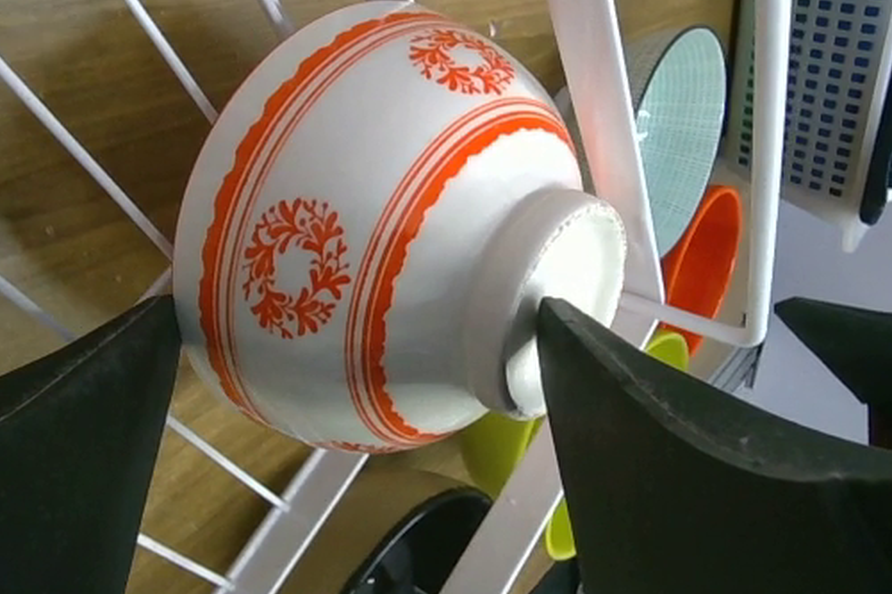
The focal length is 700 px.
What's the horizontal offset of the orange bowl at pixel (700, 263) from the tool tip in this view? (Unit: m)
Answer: Probably 0.208 metres to the right.
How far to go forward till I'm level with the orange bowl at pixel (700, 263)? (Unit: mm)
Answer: Something like 185 millimetres.
